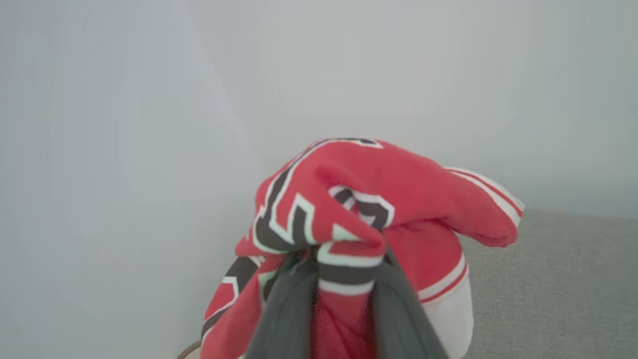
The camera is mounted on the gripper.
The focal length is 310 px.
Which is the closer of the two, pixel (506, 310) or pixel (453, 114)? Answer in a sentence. Pixel (506, 310) and pixel (453, 114) differ in depth, and the closer of them is pixel (506, 310).
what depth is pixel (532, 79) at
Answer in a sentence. From the viewpoint of this photo, pixel (532, 79) is 16.0 in away.
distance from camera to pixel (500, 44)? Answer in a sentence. By my estimate, pixel (500, 44) is 15.7 in from the camera.
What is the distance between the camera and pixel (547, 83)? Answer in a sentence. The distance between the lens and pixel (547, 83) is 15.8 in.
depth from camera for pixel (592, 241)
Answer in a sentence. In camera coordinates, pixel (592, 241) has a depth of 14.4 in.
